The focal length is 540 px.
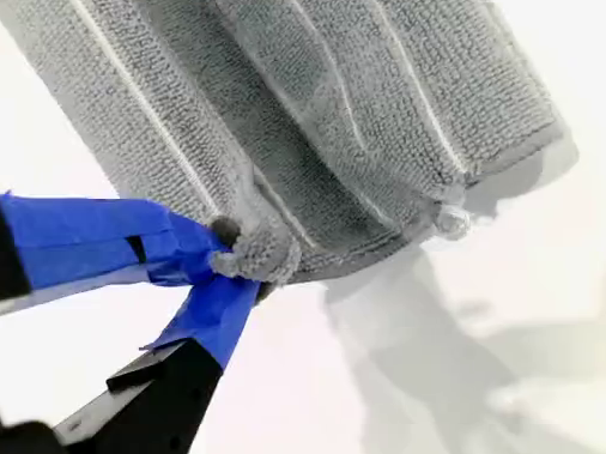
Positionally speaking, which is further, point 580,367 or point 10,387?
point 10,387

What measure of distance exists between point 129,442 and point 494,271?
132 mm

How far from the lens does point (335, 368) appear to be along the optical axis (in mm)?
215

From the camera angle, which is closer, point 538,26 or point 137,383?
point 137,383

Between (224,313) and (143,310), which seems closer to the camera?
(224,313)

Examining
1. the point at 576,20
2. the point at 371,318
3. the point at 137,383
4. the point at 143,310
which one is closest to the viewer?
the point at 137,383

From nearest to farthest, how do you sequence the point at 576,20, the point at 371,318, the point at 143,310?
the point at 576,20 < the point at 371,318 < the point at 143,310

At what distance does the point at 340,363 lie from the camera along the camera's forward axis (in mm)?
214

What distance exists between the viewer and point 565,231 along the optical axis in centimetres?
16.8

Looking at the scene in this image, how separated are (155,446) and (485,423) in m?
0.137

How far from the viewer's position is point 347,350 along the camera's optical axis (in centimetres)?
21.0

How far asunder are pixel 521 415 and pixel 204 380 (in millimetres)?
125

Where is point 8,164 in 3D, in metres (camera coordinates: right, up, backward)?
(-0.170, 0.036, -0.309)

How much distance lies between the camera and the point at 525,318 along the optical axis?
0.179 m

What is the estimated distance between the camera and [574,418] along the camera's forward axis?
0.177 meters

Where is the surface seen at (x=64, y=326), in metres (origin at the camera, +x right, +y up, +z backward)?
(-0.136, -0.057, -0.307)

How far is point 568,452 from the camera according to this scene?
180 millimetres

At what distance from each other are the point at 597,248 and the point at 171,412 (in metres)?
0.133

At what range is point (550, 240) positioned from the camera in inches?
6.71

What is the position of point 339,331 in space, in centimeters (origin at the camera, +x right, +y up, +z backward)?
(1.4, -4.0, -21.0)

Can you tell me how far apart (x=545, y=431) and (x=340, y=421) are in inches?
2.96

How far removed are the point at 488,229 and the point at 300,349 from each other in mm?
88

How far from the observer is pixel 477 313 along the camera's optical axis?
0.611 ft
